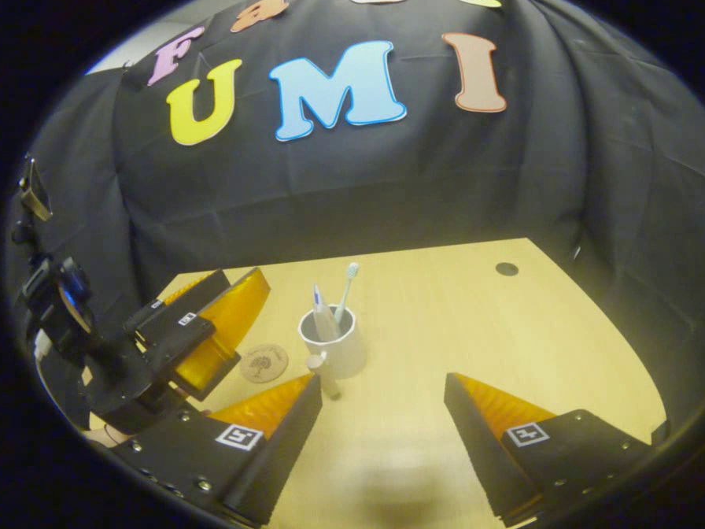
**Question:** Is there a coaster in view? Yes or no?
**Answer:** yes

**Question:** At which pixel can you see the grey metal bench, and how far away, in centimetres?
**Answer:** The camera can't see the grey metal bench from here.

